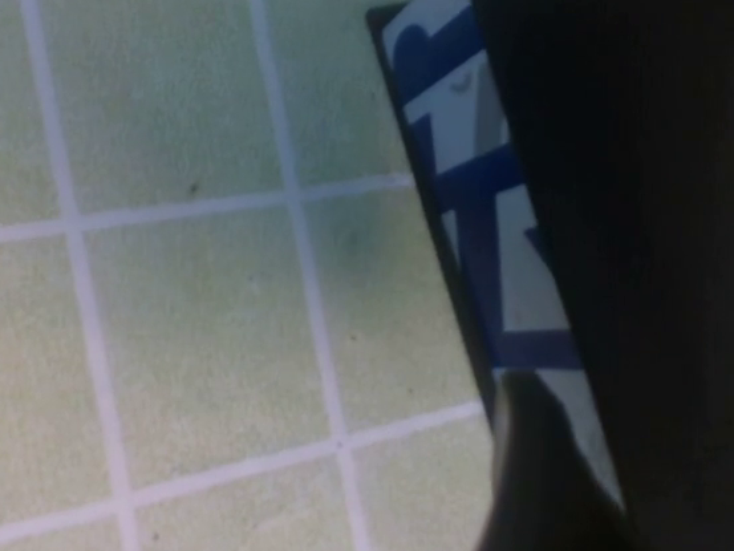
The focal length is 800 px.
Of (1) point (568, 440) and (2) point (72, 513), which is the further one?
(2) point (72, 513)

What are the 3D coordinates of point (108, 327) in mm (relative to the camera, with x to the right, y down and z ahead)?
(-45, 9, 138)

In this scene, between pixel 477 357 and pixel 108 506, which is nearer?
pixel 108 506

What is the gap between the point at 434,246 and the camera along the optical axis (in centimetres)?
16.3

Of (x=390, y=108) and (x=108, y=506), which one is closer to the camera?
(x=108, y=506)

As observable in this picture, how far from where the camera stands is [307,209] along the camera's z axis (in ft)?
0.503

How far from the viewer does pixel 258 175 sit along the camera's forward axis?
150 millimetres

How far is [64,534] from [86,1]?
0.092 meters

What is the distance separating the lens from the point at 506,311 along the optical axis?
6.03 inches

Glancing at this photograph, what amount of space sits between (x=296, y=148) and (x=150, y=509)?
0.233 ft

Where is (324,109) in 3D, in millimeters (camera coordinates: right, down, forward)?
(-8, -33, 157)

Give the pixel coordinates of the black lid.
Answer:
(629,190)

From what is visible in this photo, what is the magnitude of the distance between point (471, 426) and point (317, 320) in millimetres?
39

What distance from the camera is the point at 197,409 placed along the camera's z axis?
0.142 metres

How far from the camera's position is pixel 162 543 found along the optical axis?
0.137 m

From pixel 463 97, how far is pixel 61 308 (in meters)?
0.080

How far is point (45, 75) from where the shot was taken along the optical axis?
0.138 m

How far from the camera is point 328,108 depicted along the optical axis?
0.157 metres
